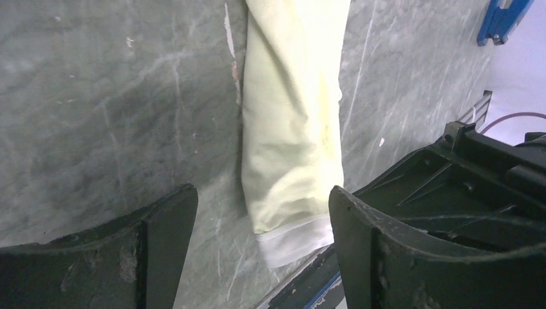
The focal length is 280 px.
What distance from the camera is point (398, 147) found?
0.337 metres

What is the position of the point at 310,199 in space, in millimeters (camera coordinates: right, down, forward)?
(22, 26, 166)

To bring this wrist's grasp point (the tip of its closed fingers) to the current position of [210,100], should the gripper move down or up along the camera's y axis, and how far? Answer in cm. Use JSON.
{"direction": "up", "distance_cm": 4.6}

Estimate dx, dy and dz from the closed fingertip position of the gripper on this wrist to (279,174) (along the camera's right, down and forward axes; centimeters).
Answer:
(1.0, -0.7, 0.8)

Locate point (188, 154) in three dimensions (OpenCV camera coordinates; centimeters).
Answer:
(-4.4, -0.1, 14.5)

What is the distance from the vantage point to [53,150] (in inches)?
4.10

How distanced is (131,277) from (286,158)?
0.319ft

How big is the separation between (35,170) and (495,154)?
9.04 inches

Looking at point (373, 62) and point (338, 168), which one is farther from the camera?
point (373, 62)

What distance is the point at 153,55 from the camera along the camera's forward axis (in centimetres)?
11.8

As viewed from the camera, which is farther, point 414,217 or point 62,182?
point 414,217

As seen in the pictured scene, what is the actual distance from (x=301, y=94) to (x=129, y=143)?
88mm

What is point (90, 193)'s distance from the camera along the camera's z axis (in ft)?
0.387

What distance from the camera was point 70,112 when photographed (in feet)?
0.343

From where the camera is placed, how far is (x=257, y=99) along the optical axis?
15.0 centimetres

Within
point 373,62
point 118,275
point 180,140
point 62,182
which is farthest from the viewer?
point 373,62

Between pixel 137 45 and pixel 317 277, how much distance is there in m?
0.269

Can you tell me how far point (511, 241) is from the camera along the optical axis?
5.61 inches

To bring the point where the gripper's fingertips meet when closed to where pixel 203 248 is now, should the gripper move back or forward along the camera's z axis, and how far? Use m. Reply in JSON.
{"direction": "forward", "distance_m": 0.022}

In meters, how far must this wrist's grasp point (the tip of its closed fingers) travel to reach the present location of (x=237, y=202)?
0.036

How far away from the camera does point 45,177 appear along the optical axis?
0.345 feet

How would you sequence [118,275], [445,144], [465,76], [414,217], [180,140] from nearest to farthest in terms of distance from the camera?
[118,275] → [180,140] → [414,217] → [445,144] → [465,76]

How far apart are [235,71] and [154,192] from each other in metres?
0.075

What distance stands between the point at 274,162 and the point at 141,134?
0.228 feet

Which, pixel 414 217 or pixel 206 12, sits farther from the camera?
pixel 414 217

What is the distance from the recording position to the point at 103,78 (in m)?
0.109

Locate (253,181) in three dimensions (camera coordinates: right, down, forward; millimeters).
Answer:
(-11, 15, 159)
